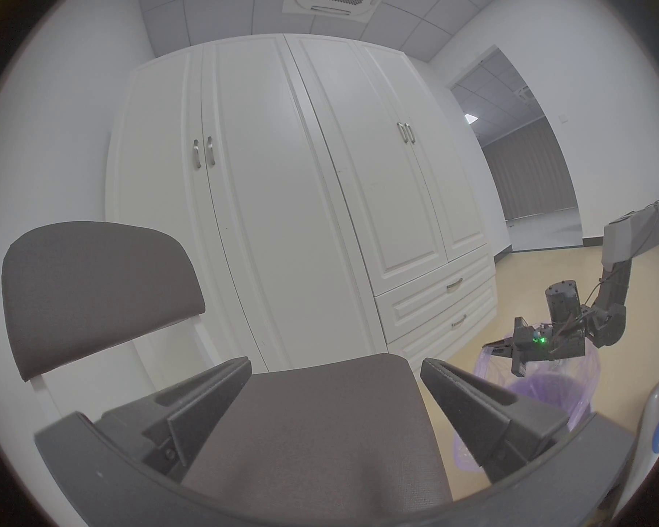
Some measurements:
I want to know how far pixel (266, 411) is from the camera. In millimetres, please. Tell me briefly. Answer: Looks like 217 mm.
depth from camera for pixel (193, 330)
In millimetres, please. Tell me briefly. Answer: Around 351 mm.
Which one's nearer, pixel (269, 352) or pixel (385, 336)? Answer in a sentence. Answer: Pixel (269, 352) is nearer the lens.
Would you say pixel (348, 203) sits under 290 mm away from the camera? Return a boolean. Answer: False
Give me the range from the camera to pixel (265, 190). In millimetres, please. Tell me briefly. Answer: 534 mm, roughly.
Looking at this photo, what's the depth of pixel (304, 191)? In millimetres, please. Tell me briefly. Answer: 568 mm.
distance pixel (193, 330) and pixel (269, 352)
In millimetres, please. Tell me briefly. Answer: About 238 mm.
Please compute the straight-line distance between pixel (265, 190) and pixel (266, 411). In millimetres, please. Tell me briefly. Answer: Around 546 mm.
